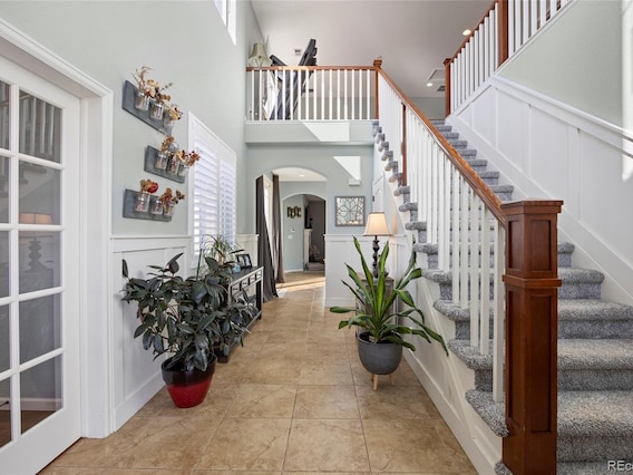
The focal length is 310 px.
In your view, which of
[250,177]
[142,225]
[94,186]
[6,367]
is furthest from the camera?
[250,177]

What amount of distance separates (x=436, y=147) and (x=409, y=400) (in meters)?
1.79

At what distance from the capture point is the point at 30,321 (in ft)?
4.88

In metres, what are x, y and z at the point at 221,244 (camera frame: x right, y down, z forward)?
(-0.99, 0.08, 3.21)

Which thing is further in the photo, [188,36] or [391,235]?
[391,235]

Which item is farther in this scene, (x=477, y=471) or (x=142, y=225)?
(x=142, y=225)

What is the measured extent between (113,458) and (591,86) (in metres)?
3.72

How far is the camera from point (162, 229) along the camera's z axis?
7.66 feet

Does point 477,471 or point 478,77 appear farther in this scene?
point 478,77

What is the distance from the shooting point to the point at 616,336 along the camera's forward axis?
5.77 feet

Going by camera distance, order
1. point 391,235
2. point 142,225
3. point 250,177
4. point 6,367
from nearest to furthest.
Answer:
point 6,367
point 142,225
point 391,235
point 250,177

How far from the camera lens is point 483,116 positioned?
338cm

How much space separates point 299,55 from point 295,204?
4203 mm

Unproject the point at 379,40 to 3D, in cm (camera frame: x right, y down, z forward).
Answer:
(128, -397, 613)

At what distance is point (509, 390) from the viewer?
4.06ft

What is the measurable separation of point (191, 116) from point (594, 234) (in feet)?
10.9

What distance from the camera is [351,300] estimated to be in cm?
487

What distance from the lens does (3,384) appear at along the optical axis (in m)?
1.35

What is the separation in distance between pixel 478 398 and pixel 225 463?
4.21 ft

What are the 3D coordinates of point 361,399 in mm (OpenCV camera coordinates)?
(314, 1120, 2103)

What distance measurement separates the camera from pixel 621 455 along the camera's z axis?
127cm

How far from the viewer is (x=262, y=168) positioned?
4978 millimetres

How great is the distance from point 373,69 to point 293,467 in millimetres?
5012
